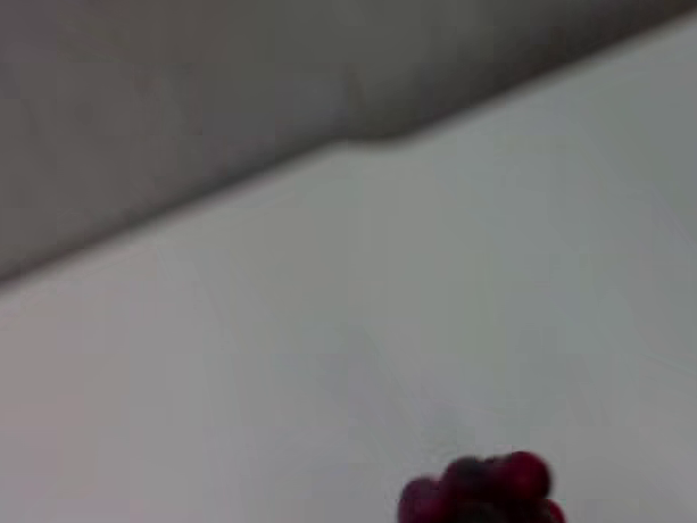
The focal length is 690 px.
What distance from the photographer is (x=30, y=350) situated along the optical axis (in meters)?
0.53

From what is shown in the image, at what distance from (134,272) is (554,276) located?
12.61 inches

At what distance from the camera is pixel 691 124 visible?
0.53 m

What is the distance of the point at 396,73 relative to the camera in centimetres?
56.1

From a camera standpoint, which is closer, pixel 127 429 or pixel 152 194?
pixel 127 429

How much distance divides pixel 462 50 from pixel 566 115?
0.10 m

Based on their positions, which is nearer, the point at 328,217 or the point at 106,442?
the point at 106,442

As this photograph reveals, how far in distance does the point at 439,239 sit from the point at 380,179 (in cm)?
8.2

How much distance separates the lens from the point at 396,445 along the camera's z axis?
0.42 m

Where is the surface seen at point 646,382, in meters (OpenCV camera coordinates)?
(0.176, 0.072, 0.415)

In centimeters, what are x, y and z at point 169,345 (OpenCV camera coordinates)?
(-13.0, 6.1, 50.3)

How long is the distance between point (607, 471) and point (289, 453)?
0.18 metres

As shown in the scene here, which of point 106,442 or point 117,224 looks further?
point 117,224

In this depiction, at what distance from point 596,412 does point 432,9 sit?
317 mm

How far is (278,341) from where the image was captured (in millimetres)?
485

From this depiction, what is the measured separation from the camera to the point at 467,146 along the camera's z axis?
1.852 ft

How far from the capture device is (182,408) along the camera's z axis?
46.8 cm

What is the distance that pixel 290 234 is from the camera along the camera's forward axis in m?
0.55

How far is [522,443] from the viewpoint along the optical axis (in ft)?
1.33

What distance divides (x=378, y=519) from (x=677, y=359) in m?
0.20

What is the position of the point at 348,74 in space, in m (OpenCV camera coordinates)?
(0.000, -0.147, 0.546)
